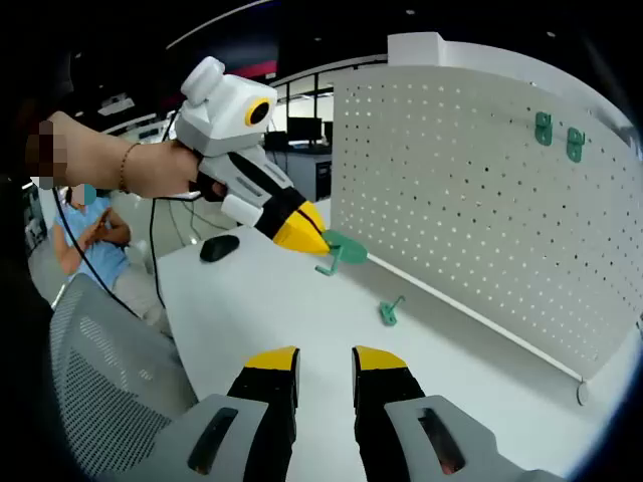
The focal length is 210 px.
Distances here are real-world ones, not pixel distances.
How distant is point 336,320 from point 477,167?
0.986ft

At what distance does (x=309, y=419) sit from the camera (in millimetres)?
174

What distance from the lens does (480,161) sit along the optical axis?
0.21 meters

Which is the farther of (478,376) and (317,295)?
(317,295)

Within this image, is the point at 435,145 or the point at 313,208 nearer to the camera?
the point at 313,208

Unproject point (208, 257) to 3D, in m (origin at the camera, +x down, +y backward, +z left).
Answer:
(0.018, -0.404, 0.247)

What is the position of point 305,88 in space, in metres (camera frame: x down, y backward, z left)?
(-3.740, -3.929, 0.452)

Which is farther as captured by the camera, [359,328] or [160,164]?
[359,328]

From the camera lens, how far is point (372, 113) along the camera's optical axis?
0.31 metres

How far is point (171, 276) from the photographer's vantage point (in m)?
0.36

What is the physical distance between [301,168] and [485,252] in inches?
92.27

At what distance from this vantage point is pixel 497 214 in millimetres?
219

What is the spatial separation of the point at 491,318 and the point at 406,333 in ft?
0.53

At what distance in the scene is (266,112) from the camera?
0.488 ft

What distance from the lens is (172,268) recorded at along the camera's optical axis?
15.14 inches

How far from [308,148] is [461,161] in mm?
2827

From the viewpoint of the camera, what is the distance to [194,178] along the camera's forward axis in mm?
153
